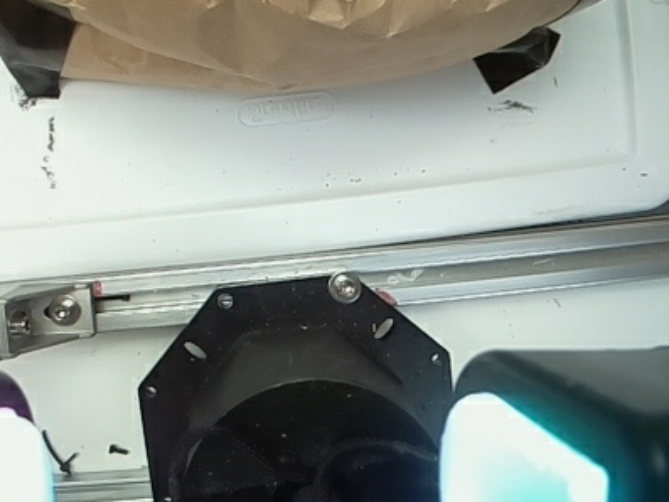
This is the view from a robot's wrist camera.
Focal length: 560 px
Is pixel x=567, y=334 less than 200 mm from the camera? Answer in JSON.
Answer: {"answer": false}
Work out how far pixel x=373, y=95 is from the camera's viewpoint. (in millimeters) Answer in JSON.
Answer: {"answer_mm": 310}
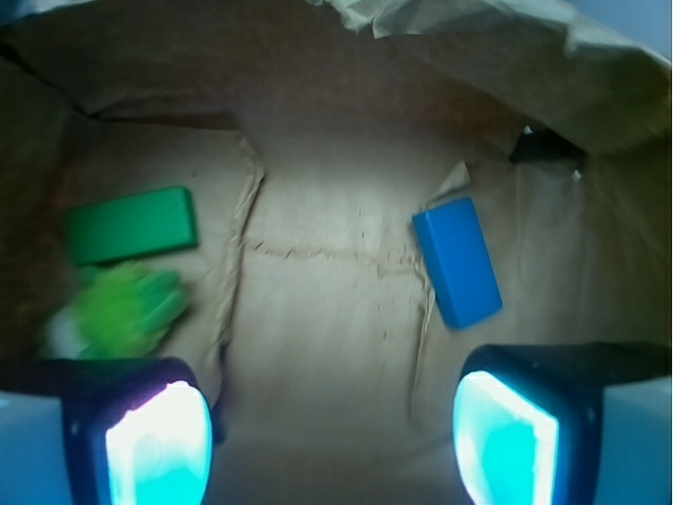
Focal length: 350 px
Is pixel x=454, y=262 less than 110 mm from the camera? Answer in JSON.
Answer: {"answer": false}
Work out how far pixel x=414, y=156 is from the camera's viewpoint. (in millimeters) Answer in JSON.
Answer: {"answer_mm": 192}
